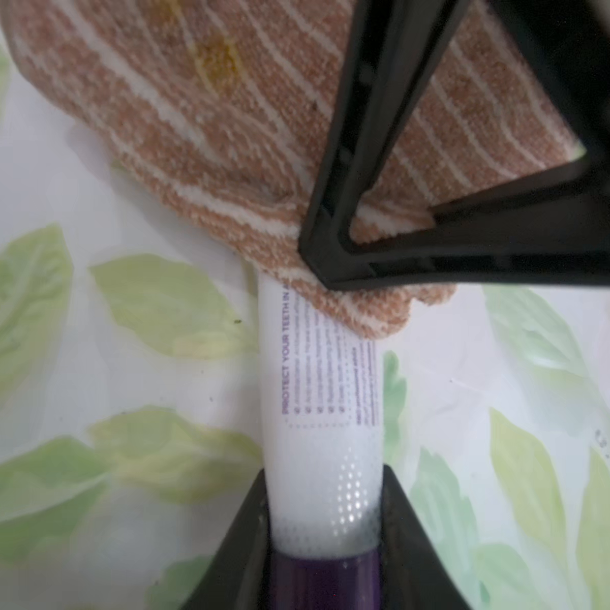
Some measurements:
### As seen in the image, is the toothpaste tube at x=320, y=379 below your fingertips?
no

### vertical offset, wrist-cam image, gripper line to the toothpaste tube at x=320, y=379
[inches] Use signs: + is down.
-1.3

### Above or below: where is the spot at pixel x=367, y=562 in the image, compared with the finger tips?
below

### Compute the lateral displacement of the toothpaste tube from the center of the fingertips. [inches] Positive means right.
-0.1

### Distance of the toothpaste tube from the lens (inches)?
3.3

